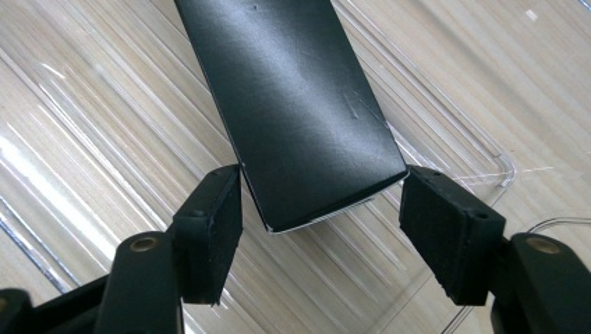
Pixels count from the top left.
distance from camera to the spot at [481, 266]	7.1 centimetres.
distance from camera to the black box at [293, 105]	10.8 centimetres.
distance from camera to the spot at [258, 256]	14.6 centimetres.
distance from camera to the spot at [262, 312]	14.3 centimetres.
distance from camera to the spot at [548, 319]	4.8 centimetres.
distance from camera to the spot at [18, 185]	14.3 centimetres.
